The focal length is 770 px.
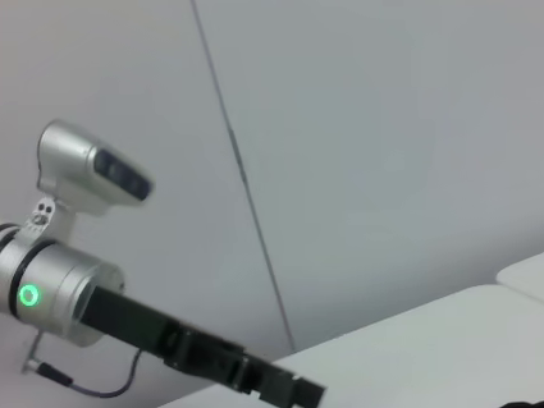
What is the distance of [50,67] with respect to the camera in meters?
0.72

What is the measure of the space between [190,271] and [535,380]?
35.3cm

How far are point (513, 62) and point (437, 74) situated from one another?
0.284 feet

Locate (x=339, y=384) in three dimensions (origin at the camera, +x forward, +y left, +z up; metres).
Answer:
(0.680, -0.060, -0.160)

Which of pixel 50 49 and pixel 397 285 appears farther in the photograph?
pixel 397 285

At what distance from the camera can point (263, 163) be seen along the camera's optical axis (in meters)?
0.79

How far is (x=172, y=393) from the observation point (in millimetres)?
801

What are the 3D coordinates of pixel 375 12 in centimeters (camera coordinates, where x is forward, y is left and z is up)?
(78.4, -10.3, 19.1)

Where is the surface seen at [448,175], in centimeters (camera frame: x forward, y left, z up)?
(83.7, -19.0, 3.0)

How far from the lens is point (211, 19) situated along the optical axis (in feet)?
2.46

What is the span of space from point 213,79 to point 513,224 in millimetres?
372

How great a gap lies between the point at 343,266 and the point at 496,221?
0.589ft

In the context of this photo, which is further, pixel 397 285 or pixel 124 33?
pixel 397 285

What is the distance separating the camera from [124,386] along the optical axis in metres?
0.79

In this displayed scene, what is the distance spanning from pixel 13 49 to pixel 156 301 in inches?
10.88

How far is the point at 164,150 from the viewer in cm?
76.2

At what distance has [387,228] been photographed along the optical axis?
83.3cm

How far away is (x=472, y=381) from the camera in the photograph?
622 mm

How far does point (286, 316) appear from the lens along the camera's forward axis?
826mm

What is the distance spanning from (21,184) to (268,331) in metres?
0.29
